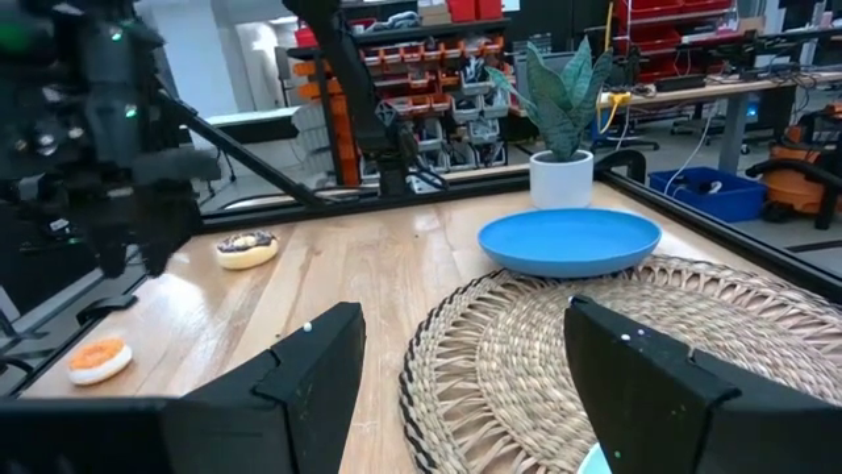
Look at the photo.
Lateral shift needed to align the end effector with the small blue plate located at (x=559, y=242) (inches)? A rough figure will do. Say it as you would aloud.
six inches right
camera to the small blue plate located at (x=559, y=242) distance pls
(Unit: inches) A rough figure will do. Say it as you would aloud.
twenty inches
